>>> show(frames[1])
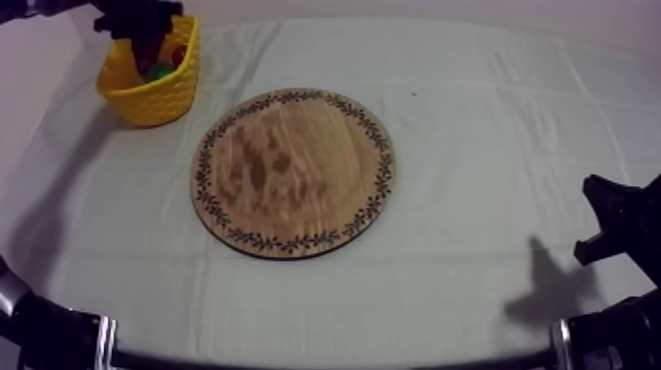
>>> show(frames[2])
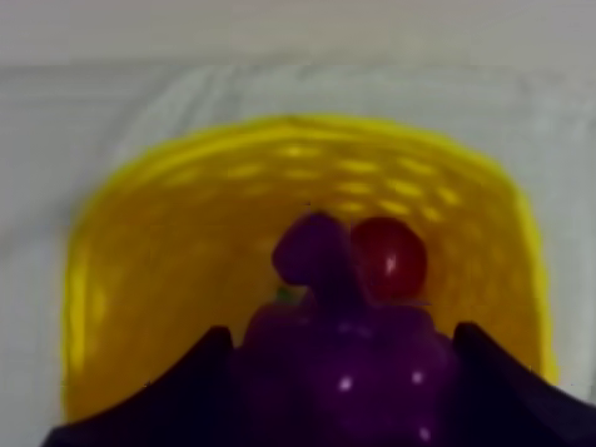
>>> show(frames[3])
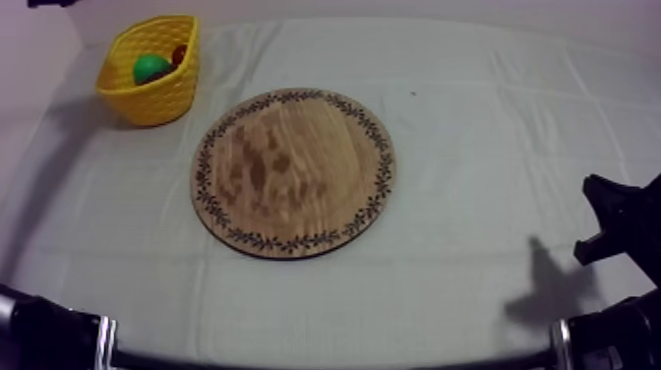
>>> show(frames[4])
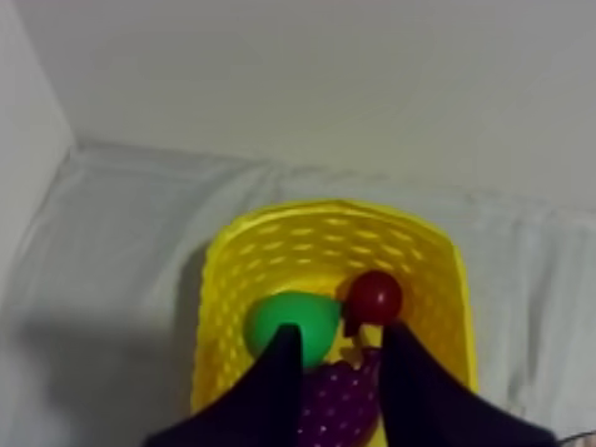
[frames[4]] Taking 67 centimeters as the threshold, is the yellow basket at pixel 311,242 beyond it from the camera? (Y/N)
N
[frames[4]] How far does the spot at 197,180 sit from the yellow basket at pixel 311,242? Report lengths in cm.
17.9
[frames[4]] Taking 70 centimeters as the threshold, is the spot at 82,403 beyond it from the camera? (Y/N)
N
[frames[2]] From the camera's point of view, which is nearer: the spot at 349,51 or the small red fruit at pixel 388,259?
small red fruit at pixel 388,259
